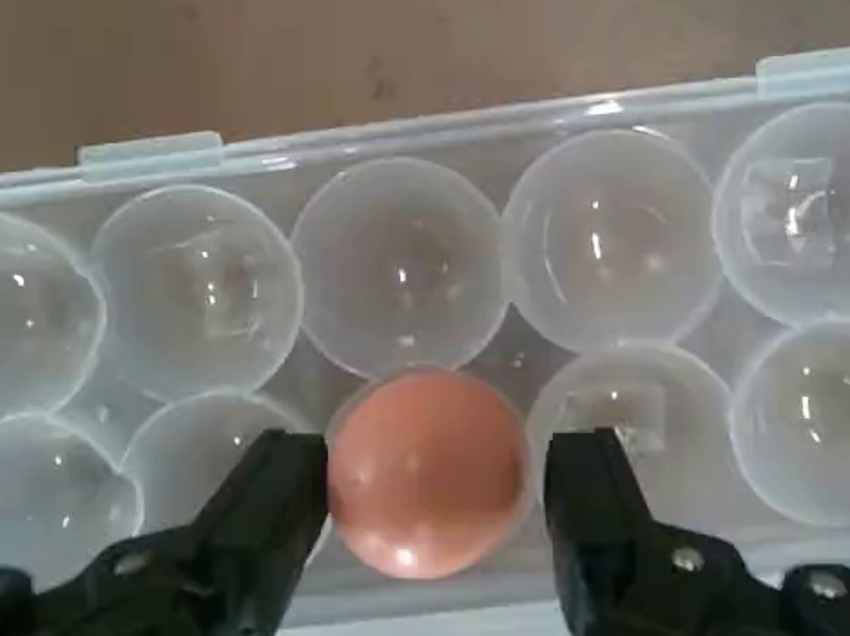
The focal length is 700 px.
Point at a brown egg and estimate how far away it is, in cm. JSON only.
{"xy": [430, 455], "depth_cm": 13.3}
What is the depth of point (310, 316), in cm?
16.1
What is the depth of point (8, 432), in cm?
16.7
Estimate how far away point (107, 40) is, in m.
0.180
